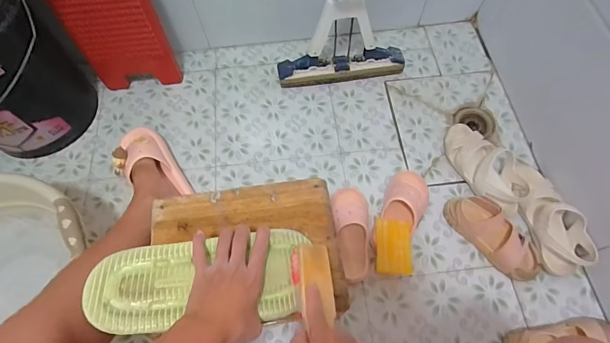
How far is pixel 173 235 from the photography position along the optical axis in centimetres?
52.4

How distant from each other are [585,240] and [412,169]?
1.221 ft

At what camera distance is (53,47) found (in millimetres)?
785

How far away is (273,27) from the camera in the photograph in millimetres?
1030

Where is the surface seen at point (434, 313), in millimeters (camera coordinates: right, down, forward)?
(257, 282, 712)

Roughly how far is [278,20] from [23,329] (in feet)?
2.949

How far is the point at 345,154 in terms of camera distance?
876 mm

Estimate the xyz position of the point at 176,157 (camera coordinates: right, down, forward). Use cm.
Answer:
(-31.8, -3.4, 88.5)

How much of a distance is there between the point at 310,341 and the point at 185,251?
0.192 m

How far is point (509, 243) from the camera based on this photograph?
2.433 ft

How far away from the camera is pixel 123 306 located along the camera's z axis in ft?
1.325

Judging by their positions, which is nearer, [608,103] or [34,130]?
[608,103]

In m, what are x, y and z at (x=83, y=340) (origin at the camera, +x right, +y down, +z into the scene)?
(-0.293, 0.224, 0.474)

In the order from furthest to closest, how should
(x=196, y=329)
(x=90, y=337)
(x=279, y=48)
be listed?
(x=279, y=48) → (x=90, y=337) → (x=196, y=329)

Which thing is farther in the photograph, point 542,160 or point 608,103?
point 542,160

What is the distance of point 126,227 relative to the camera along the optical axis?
2.060 feet

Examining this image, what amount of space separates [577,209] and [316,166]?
54.9 centimetres

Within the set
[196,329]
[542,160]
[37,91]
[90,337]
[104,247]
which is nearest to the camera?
[196,329]

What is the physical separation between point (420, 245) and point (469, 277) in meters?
0.116

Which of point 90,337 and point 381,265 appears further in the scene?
point 381,265

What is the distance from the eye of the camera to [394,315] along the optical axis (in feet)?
2.335

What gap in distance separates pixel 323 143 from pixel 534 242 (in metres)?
0.511

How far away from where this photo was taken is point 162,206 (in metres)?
0.544
